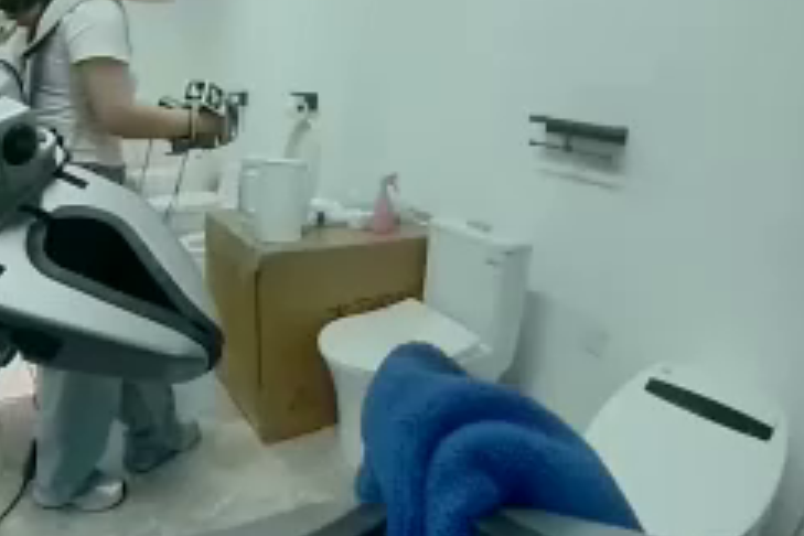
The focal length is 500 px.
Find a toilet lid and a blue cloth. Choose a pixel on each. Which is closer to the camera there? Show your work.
Toilet lid: at (355, 345), depth ≈ 140.6 cm
Blue cloth: at (458, 451), depth ≈ 10.0 cm
Depths: 10.0 < 140.6
Closer to the camera: blue cloth
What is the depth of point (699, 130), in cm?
122.4
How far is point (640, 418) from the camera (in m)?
1.045
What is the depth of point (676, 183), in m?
1.291
